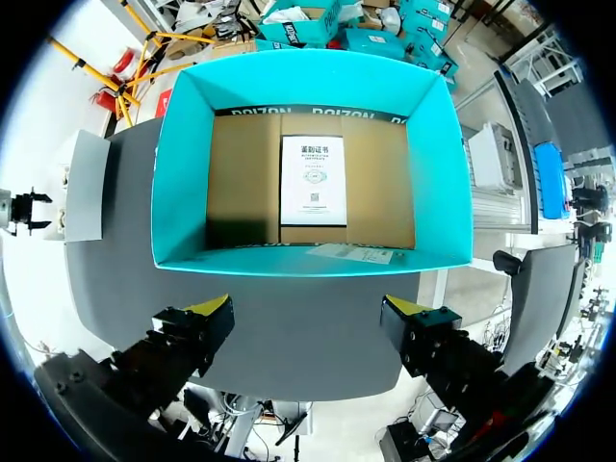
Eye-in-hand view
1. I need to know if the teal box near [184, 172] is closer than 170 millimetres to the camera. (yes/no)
No.
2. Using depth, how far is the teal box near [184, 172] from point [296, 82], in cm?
Around 22.4 centimetres.
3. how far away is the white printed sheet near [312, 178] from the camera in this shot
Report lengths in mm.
I'd say 348 millimetres.
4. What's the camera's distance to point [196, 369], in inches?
Looks like 2.4 inches.
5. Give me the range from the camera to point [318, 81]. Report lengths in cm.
I'd say 25.7 centimetres.
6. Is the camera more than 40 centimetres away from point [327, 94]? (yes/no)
No.
